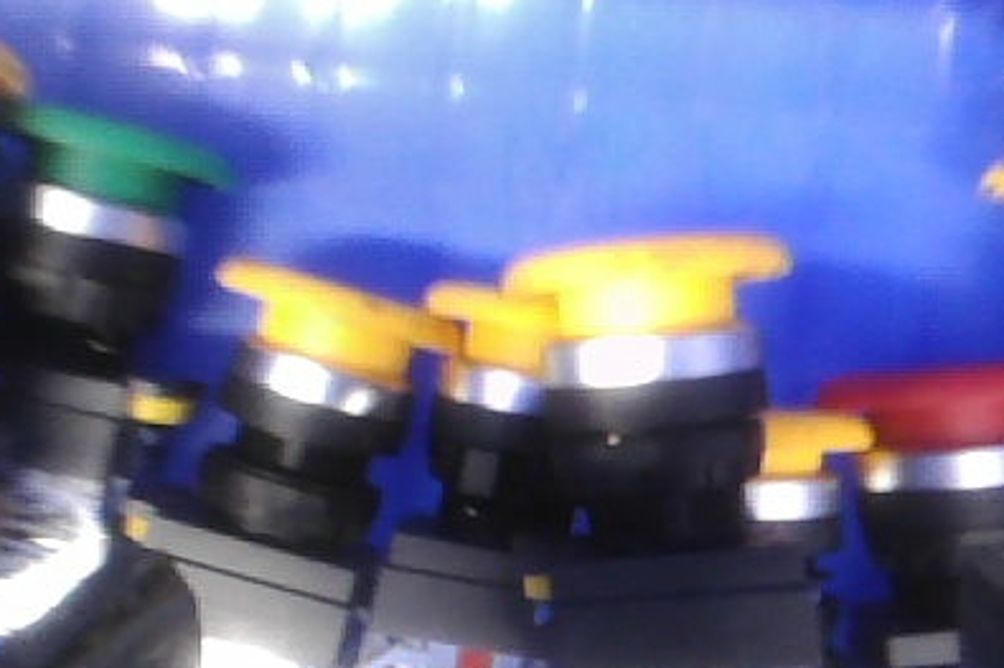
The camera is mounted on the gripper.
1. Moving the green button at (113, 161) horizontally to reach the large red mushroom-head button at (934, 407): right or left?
Right
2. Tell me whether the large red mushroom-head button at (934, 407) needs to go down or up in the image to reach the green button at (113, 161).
Up
